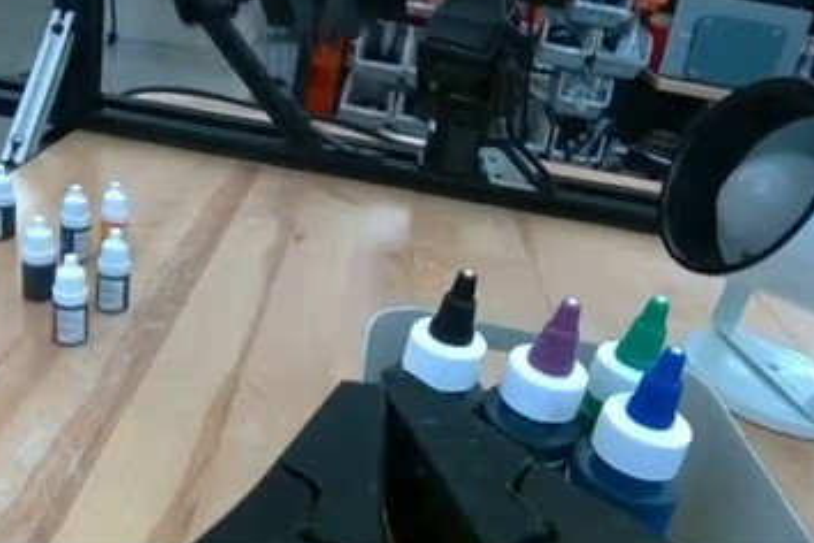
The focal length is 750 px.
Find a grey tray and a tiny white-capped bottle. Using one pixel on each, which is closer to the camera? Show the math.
Grey tray: pixel (734, 516), depth ≈ 25.6 cm
Tiny white-capped bottle: pixel (111, 286), depth ≈ 41.9 cm
Comparison: 25.6 < 41.9
Closer to the camera: grey tray
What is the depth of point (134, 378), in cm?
37.7
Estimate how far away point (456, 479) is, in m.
0.071
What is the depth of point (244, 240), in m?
0.544
